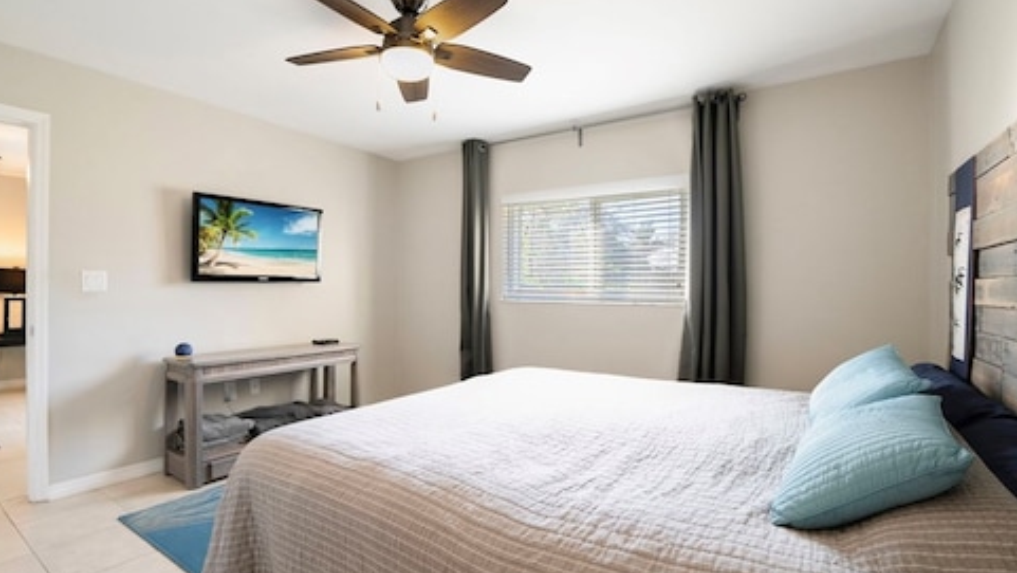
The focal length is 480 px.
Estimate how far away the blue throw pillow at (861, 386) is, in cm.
158.2
